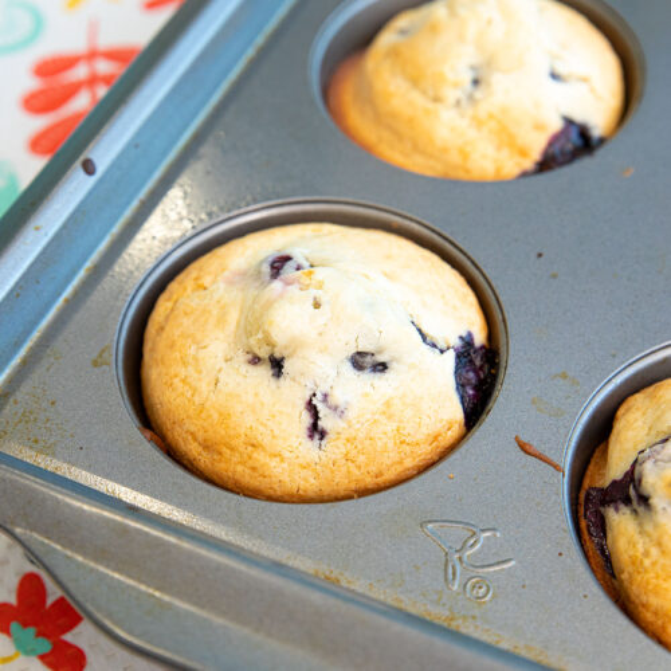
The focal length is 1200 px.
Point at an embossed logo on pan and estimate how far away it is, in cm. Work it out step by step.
Location: (463, 557)
Opposite edges: (439, 520), (490, 597)
Apparent size = √((490 − 439)² + (597 − 520)²) = 92 px
True size ≈ 1.5 cm
Distance = focal length × true size / apparent size = 1200 × 1.5 / 92 = 19.6 cm
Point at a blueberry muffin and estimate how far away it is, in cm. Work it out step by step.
Location: (316, 363)
Opposite edges: (141, 376), (490, 349)
Apparent size = √((490 − 141)² + (376 − 349)²) = 350 px
True size ≈ 6.0 cm
Distance = focal length × true size / apparent size = 1200 × 6.0 / 350 = 20.6 cm
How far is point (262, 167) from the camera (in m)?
0.240
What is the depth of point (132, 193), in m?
0.235
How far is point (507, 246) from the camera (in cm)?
22.5
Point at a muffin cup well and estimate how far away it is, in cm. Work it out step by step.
Location: (286, 218)
Opposite edges: (128, 301), (466, 255)
Apparent size = √((466 − 128)² + (301 − 255)²) = 341 px
True size ≈ 6.6 cm
Distance = focal length × true size / apparent size = 1200 × 6.6 / 341 = 23.2 cm
